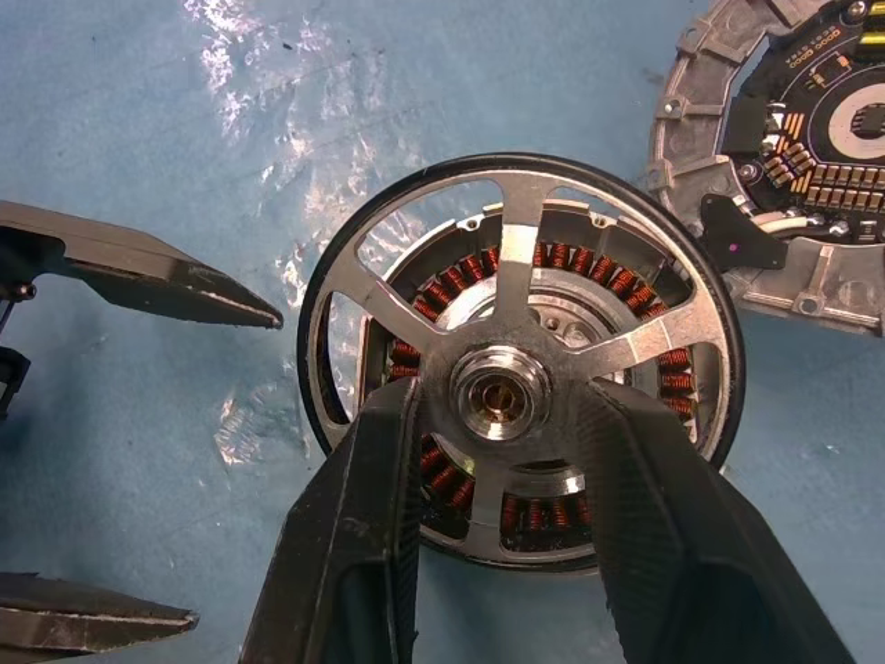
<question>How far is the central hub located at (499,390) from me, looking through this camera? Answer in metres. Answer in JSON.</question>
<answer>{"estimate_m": 0.098}</answer>
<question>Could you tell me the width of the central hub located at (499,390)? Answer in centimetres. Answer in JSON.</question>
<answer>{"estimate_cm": 1.7}</answer>
